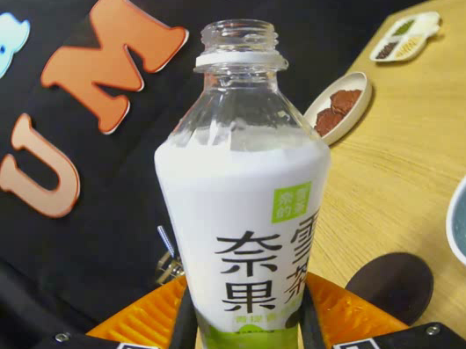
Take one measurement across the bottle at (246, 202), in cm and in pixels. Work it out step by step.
Real size: about 5.2 cm
Edge pixels: (170, 222), (325, 182)
Size in pixels = sqrt((325 - 170)^2 + (222 - 182)^2) = 160 px
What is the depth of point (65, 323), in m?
0.57
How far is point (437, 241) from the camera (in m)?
0.21
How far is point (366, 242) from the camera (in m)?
0.28
